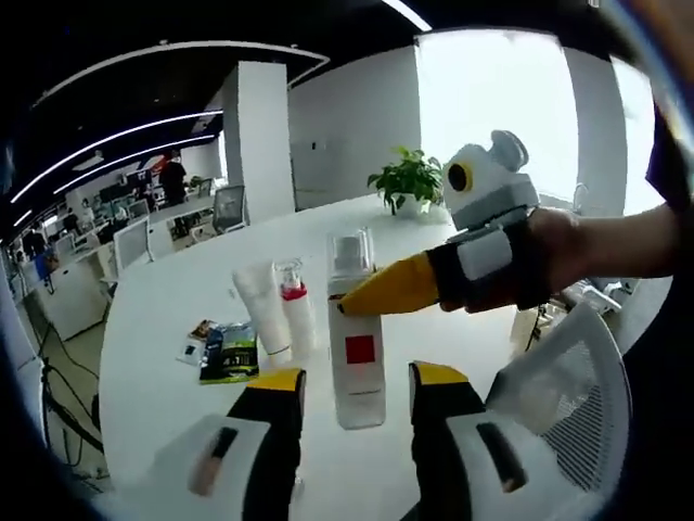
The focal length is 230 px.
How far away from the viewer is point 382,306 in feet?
0.352

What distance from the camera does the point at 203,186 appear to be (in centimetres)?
311.7

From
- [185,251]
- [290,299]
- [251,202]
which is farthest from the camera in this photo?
[251,202]

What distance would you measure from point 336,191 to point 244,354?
321.5 cm

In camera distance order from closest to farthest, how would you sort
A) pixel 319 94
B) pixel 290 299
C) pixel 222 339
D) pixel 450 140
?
pixel 290 299
pixel 222 339
pixel 450 140
pixel 319 94

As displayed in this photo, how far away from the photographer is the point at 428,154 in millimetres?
2318

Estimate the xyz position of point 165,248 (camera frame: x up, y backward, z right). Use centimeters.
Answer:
(12.7, -172.7, -185.4)

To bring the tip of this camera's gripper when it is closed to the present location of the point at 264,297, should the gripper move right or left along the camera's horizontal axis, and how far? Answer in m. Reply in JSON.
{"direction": "left", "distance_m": 0.115}

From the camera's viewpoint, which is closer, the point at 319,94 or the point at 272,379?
the point at 272,379

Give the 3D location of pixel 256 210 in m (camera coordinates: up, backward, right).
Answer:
(0.653, -2.725, -1.220)

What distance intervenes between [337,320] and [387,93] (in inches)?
118.43

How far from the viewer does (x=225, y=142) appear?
2.569m

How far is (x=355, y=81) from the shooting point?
7.943 ft

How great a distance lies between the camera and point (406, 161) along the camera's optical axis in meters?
1.004

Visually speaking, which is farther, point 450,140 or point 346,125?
point 346,125

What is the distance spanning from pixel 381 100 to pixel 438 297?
9.908ft

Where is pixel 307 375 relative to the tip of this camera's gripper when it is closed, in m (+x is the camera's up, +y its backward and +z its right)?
(-0.131, -0.203, -0.067)

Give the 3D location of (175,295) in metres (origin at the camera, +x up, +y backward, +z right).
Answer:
(-0.103, -0.524, -0.520)

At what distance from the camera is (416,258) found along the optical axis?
108mm

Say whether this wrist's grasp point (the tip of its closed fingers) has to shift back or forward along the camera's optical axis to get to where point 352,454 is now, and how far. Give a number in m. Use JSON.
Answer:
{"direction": "forward", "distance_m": 0.084}

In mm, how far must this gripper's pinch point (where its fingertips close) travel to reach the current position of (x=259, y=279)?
199

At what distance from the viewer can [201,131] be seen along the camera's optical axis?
178.16 inches

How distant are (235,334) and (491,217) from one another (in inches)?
18.11

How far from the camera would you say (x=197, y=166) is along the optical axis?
4.768 m

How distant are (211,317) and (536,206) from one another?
0.593 m

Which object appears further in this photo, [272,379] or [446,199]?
[446,199]

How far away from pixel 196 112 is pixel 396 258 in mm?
5555
